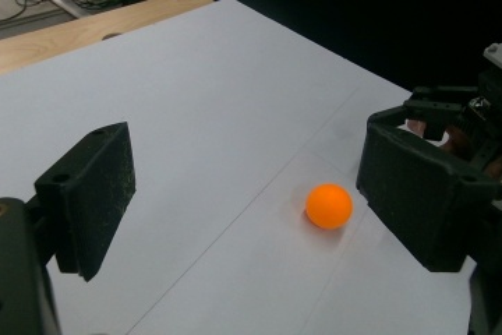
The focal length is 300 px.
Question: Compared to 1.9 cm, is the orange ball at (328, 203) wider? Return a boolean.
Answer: true

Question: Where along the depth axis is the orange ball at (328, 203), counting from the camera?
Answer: ~0.257 m

